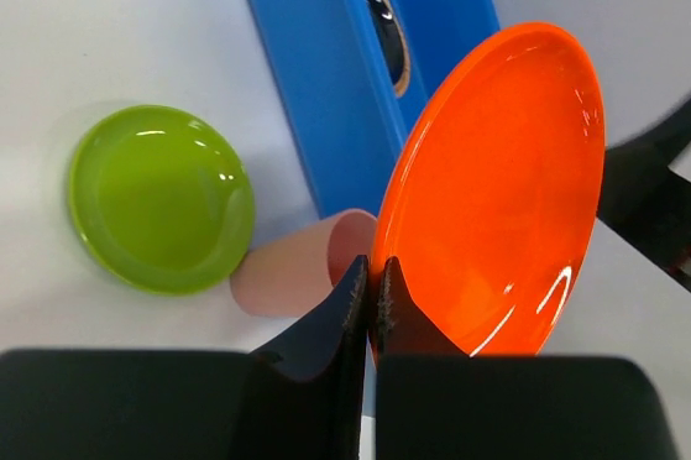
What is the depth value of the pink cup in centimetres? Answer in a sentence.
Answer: The camera is 36.8cm from the pink cup.
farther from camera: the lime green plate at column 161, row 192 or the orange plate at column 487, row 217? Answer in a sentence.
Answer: The more distant is the lime green plate.
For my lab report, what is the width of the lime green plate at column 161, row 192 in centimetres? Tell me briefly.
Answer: 14.4cm
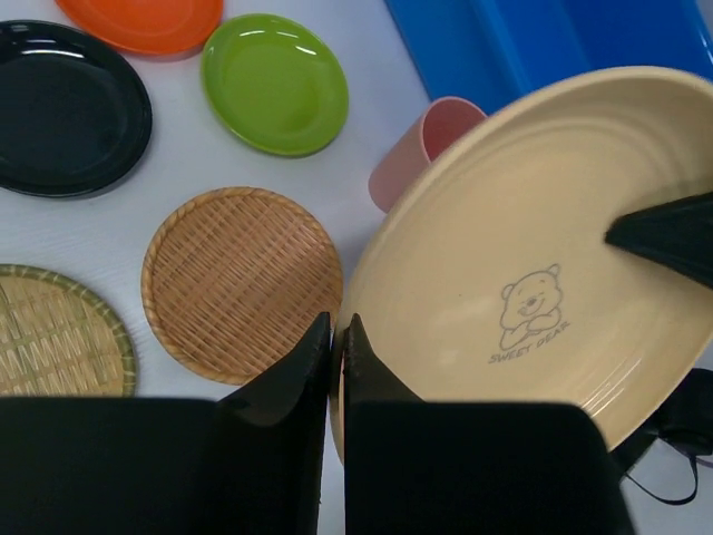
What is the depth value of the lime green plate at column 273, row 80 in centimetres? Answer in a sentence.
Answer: The camera is 44.6cm from the lime green plate at column 273, row 80.
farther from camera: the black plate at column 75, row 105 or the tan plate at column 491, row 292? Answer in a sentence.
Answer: The more distant is the black plate.
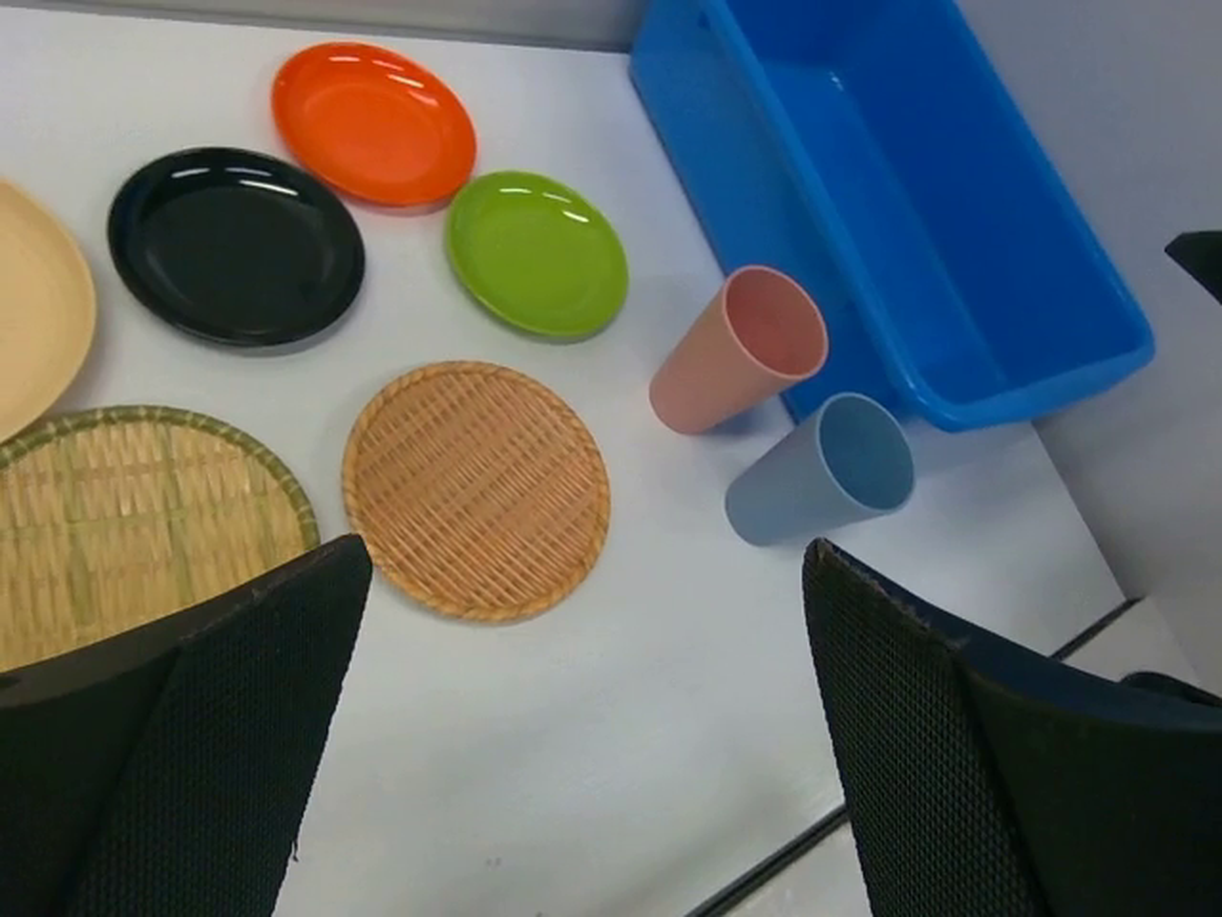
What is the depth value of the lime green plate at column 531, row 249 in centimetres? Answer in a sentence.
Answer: The camera is 59.2cm from the lime green plate at column 531, row 249.
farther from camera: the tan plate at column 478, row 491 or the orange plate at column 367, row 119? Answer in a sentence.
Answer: The more distant is the orange plate.
